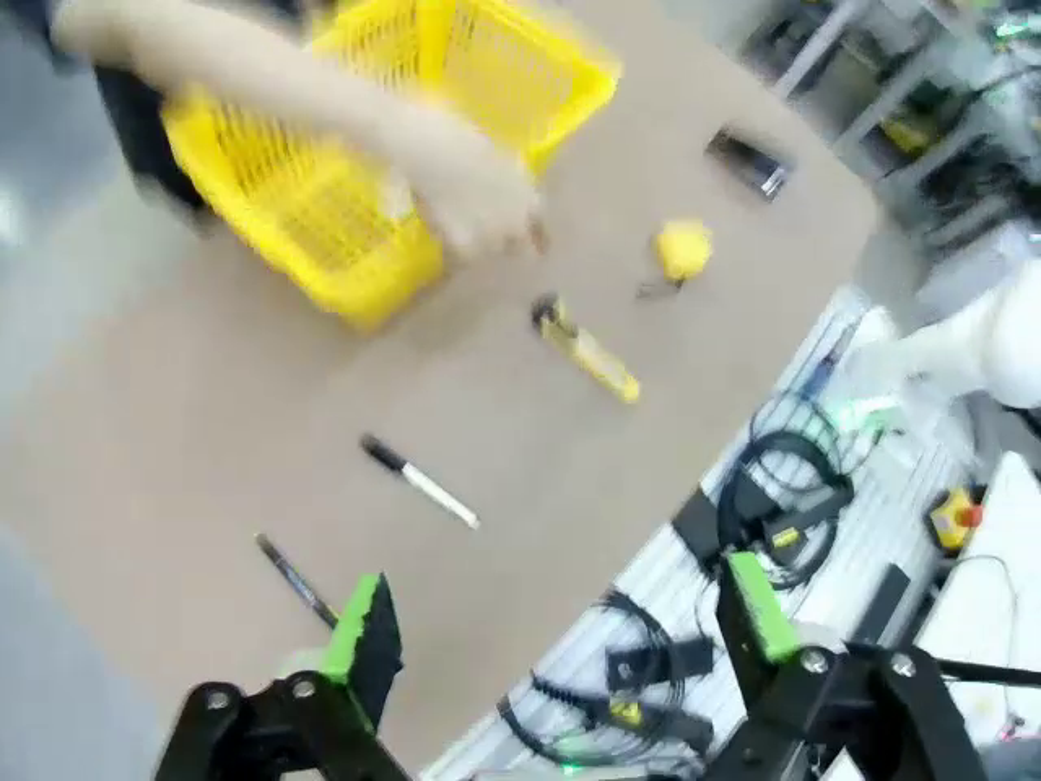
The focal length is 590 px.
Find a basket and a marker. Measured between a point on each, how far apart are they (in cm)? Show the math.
Basket: at (301, 199), depth ≈ 59.9 cm
Marker: at (381, 451), depth ≈ 55.8 cm
Difference across the image ≈ 29.2 cm
Depth difference = 59.9 - 55.8 = 4.1 cm
Distance = √(difference across the image² + depth difference²) = √(29.2² + 4.1²) = 29.5 cm
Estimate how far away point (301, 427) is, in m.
0.555
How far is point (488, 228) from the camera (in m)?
0.408
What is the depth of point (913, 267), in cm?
186.6
